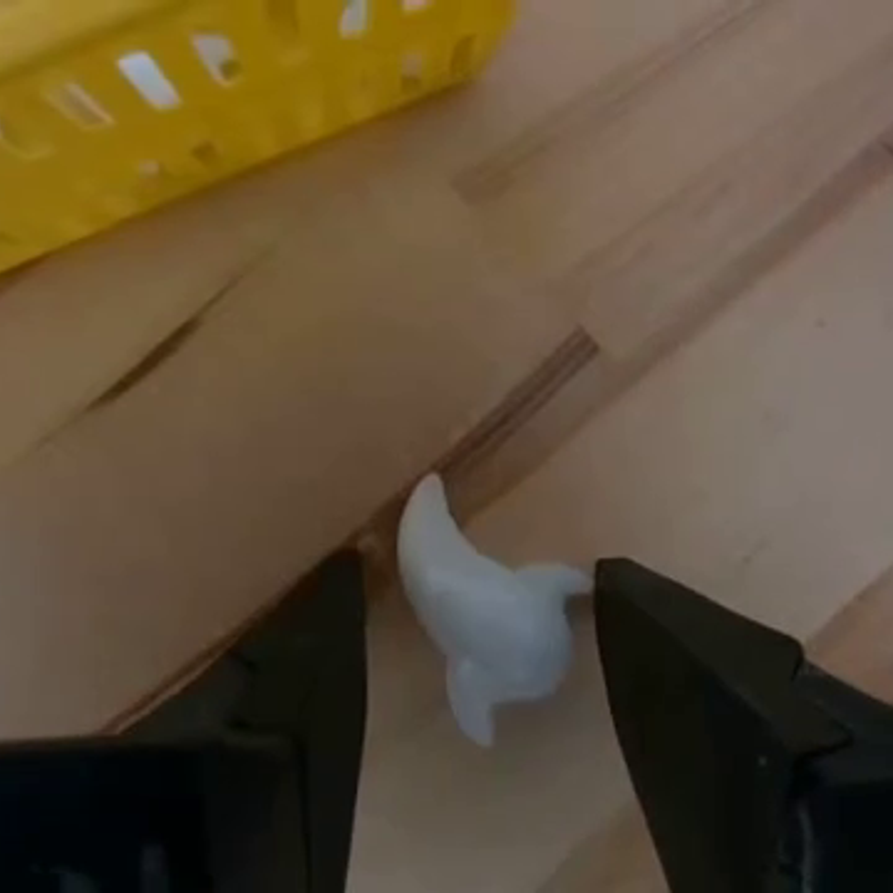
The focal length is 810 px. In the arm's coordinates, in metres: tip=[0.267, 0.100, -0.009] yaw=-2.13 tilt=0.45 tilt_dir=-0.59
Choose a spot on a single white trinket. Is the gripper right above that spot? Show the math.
Single white trinket: pixel (477, 618)
Going straight down, the gripper lands at: (515, 594)
Offset right in the picture ≈ -0.005 m
Offset up in the picture ≈ -0.003 m
Picture right, in the arm's axes = (cos(yaw), sin(yaw)) = (cos(-2.13), sin(-2.13)) = (-0.531, -0.848)
Picture up, in the arm's axes = (-sin(yaw), cos(yaw)) = (0.848, -0.531)
Move = offset right · picture right + offset up · picture up = -0.005 · (-0.531, -0.848) + (-0.003) · (0.848, -0.531) = (0.000, 0.006) m
Goal = tip + move = (0.267, 0.100) + (0.000, 0.006) = (0.267, 0.106) m
Distance to move = √(0.000² + 0.006²) = 0.006 m
Lined up (within 0.02 m)? 0.006 < 0.02, so yes
